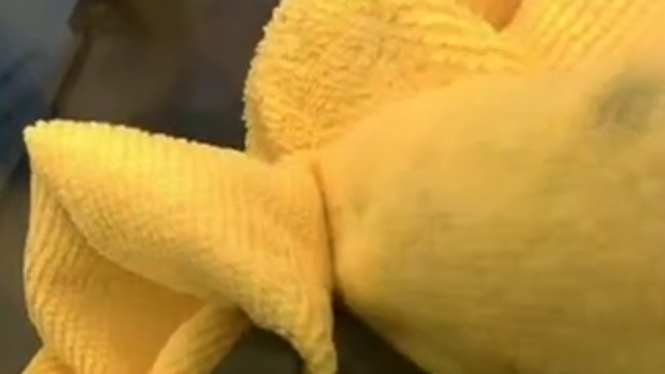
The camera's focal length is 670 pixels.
viewer distance to the yellow towel at 203,215: 9.4cm
the point at 488,144 distance to camera: 8.6cm
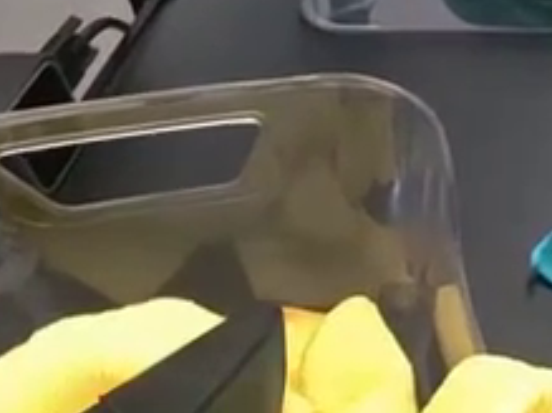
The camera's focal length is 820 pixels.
viewer distance to the point at 218,197: 25.9cm
the point at 523,76 distance to camera: 37.3cm
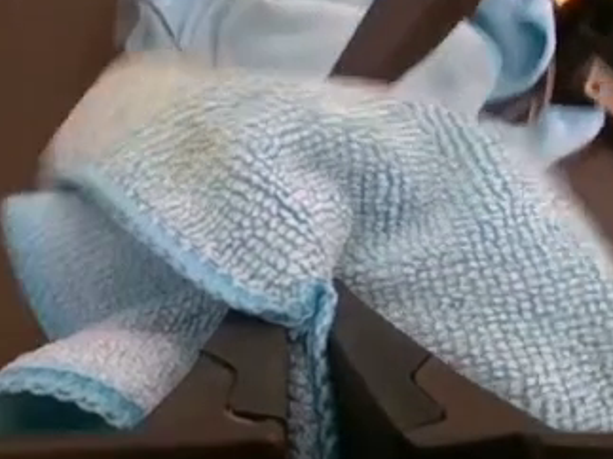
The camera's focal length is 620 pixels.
viewer distance to the turquoise towel at 274,281: 9.0cm
the point at 167,342 distance to camera: 8.8cm
